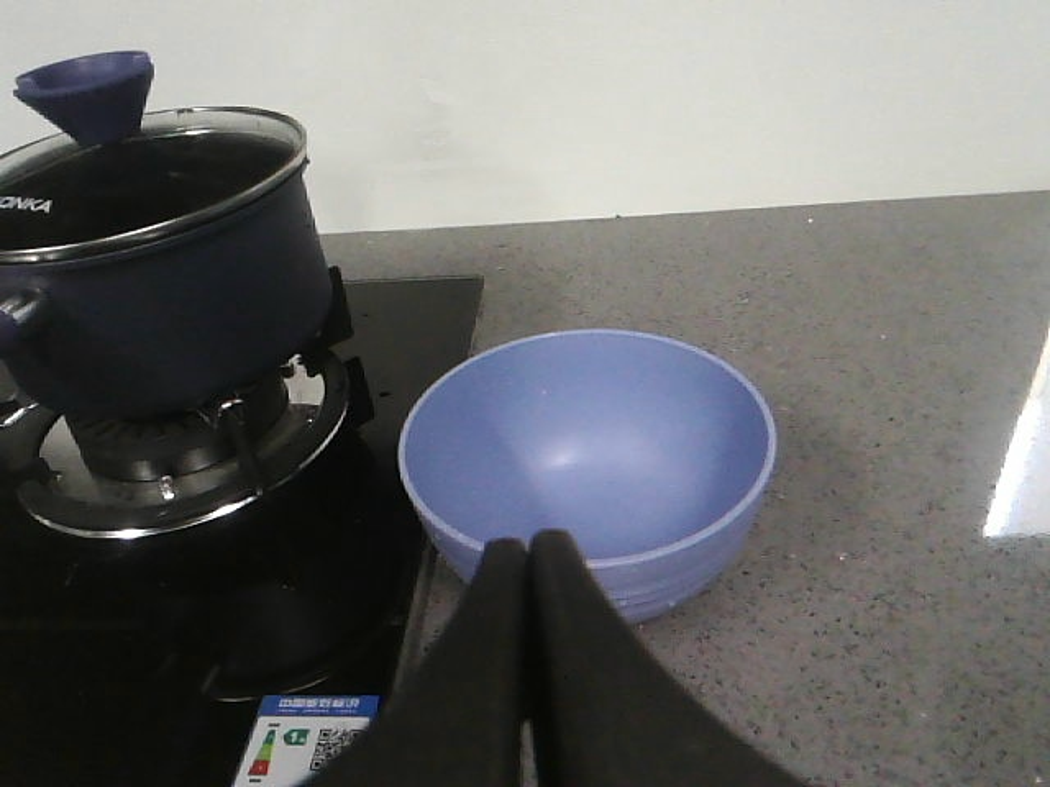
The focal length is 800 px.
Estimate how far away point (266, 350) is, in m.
0.386
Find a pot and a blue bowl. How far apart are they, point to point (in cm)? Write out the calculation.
Pot: at (163, 310), depth ~ 34.4 cm
Blue bowl: at (589, 445), depth ~ 40.6 cm
Gap in the image plane ~ 19.7 cm
Depth gap = 40.6 - 34.4 = 6.2 cm
Total distance = sqrt(gap in the image plane**2 + depth gap**2) = sqrt(19.7**2 + 6.2**2) = 20.7 cm
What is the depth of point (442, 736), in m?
0.068
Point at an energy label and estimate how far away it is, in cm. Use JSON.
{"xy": [312, 736], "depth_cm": 30.1}
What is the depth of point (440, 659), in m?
0.081
